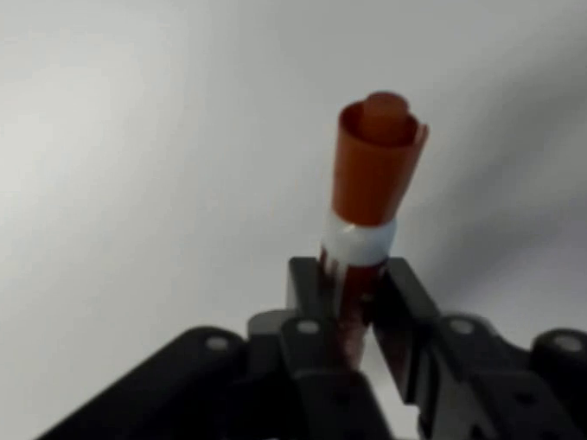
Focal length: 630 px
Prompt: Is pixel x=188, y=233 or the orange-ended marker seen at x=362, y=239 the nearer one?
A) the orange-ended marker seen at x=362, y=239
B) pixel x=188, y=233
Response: A)

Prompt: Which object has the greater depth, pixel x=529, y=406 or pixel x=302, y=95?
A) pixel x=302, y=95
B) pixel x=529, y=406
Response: A)

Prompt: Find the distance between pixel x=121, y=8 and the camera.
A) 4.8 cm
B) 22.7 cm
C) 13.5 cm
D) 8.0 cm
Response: B)

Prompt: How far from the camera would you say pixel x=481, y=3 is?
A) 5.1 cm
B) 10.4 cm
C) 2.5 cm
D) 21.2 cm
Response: D)

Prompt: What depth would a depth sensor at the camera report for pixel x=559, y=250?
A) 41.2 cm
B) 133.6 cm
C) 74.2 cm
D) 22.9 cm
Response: D)

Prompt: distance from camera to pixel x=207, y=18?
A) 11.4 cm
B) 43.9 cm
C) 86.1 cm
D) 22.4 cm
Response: D)

